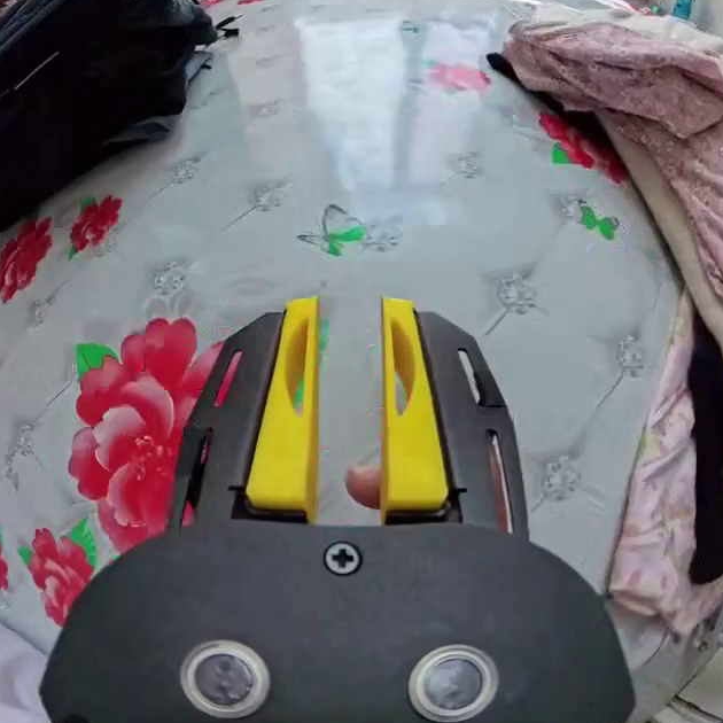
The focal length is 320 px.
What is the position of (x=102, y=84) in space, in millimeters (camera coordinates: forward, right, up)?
(184, -280, 293)

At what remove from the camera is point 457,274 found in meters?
0.232

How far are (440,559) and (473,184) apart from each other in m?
0.287

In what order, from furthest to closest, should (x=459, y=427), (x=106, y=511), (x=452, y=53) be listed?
(x=452, y=53) > (x=106, y=511) > (x=459, y=427)

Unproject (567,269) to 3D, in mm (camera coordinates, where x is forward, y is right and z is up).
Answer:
(230, 173, 69)

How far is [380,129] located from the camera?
0.871 feet

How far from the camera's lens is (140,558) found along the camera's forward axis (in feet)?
0.143

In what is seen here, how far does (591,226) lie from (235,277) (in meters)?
0.321

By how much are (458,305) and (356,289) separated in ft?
0.249

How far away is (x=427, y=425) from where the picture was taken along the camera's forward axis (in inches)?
3.04

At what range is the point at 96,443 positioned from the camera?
212 millimetres

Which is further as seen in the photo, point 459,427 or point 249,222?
point 249,222

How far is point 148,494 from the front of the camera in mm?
204

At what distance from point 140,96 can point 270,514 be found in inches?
16.86

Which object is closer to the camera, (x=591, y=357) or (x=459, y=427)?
(x=459, y=427)

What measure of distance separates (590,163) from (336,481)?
0.388m

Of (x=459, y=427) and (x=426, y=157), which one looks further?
(x=426, y=157)

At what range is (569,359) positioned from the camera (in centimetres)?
21.7

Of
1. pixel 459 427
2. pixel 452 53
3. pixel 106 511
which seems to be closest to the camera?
pixel 459 427

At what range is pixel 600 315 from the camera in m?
0.222

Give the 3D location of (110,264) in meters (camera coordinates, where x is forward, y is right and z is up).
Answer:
(0.246, -0.249, 0.089)

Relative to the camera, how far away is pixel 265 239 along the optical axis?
24.3 centimetres

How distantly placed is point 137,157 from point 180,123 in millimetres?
72
